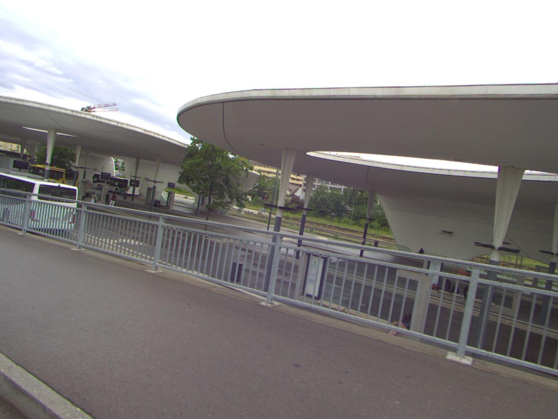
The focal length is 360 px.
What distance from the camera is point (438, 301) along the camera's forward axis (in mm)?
20578

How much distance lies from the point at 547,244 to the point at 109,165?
259 feet

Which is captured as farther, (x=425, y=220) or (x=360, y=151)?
(x=425, y=220)

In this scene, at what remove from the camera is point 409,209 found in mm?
43574

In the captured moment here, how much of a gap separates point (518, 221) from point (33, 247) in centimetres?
4231

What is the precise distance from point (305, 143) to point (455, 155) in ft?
18.7

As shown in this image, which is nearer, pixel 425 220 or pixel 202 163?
pixel 202 163

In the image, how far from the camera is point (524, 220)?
120 feet

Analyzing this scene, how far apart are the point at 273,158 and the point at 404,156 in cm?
1078

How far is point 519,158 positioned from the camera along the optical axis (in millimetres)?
10502

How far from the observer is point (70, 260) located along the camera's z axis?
665 centimetres

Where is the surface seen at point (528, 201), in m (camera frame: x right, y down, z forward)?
(15.12, -0.47, 21.00)

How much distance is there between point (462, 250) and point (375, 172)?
2336 centimetres

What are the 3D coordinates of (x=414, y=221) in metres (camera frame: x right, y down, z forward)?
(16.74, 1.41, 43.21)

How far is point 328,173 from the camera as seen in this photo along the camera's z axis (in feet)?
84.6

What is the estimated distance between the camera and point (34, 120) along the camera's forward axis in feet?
86.6

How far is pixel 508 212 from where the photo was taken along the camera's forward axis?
12.0m

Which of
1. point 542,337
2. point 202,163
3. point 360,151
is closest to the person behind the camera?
point 360,151

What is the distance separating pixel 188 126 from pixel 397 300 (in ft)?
49.2

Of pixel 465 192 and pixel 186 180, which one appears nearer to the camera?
pixel 465 192

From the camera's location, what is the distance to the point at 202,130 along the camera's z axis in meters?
18.5

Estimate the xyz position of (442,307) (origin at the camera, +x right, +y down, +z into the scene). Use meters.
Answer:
(9.50, 5.48, 20.16)

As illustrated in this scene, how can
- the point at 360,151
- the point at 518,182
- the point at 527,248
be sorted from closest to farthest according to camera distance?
the point at 518,182 → the point at 360,151 → the point at 527,248
